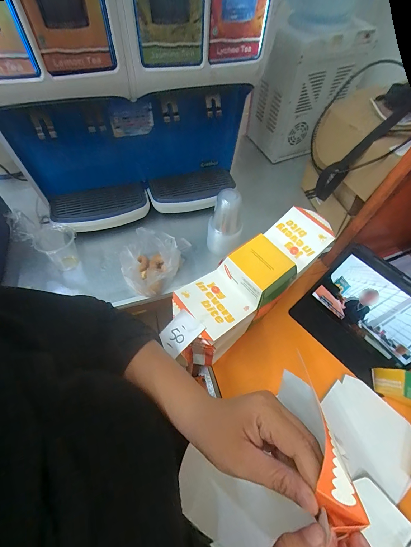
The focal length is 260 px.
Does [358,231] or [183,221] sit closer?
[358,231]

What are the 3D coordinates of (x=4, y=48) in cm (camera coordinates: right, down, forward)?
(-28.8, -32.3, 36.6)

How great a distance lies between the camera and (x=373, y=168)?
0.564m

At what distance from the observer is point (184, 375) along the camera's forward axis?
29.7 cm

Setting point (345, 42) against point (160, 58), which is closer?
point (160, 58)

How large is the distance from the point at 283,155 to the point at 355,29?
360 mm

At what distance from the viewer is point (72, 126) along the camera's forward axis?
1.744 ft

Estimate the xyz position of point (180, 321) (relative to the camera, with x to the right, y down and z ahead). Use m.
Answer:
(-0.041, 0.077, 0.410)

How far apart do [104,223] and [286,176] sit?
652 millimetres

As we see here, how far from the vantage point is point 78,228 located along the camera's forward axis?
67.4 centimetres

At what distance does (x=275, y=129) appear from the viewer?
882mm

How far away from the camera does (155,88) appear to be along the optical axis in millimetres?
499

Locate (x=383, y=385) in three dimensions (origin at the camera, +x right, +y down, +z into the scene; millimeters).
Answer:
(357, 224, 511)

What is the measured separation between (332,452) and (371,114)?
2.410 ft

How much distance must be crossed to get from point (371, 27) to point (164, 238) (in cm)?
83.2

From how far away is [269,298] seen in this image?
1.503 ft

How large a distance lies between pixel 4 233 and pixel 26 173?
0.198 m

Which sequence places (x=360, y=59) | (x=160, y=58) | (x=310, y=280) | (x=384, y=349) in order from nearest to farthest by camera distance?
(x=160, y=58)
(x=384, y=349)
(x=310, y=280)
(x=360, y=59)

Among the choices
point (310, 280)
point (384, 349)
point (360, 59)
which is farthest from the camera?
point (360, 59)

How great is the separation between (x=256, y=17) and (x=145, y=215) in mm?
493

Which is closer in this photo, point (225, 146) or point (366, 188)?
point (366, 188)

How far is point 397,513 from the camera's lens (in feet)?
1.410

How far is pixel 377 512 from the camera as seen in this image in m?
0.433
